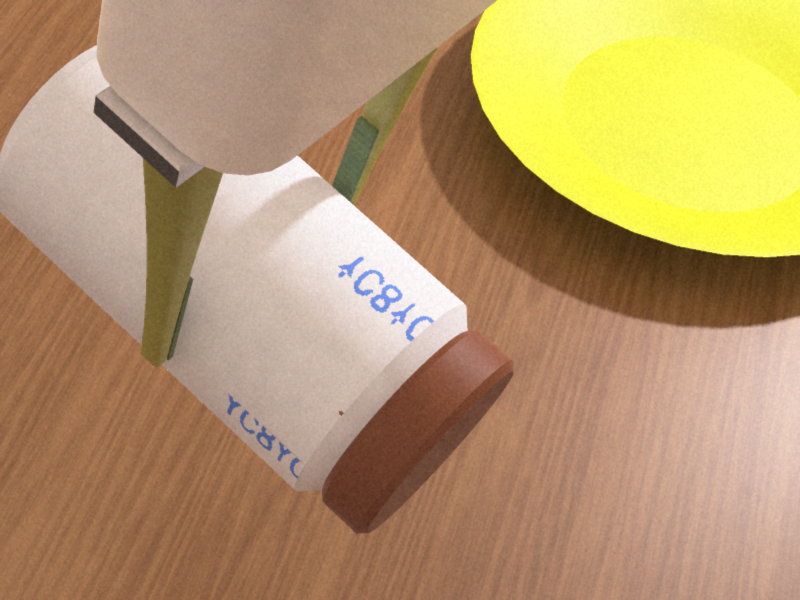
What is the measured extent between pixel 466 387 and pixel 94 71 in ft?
0.39

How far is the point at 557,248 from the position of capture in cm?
56.6

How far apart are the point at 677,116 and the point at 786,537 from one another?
200 mm

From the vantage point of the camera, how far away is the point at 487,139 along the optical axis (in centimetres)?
60.2

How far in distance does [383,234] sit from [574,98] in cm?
26.6

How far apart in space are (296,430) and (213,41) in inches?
5.38

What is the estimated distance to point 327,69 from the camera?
0.24 metres

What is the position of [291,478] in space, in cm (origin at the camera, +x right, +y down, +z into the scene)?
(-2.6, 4.3, 36.1)

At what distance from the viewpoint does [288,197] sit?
0.36 meters

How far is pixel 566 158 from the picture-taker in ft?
1.92

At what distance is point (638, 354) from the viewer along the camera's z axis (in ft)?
1.76

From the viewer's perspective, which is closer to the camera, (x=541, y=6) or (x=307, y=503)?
(x=307, y=503)

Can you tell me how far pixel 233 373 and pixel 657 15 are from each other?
367 millimetres

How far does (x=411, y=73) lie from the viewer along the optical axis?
0.35 m

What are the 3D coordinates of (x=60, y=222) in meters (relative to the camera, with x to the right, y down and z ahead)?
(-0.082, -0.019, 0.365)

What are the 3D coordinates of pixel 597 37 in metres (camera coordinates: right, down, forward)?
(0.085, -0.112, 0.644)

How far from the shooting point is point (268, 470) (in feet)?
1.59

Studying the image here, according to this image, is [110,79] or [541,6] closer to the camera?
[110,79]

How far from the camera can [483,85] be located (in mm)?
589

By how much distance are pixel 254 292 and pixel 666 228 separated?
245mm

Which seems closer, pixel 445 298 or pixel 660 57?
pixel 445 298

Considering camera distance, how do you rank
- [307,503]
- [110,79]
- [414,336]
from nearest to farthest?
[110,79]
[414,336]
[307,503]

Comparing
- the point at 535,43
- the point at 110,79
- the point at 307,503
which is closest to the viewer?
the point at 110,79
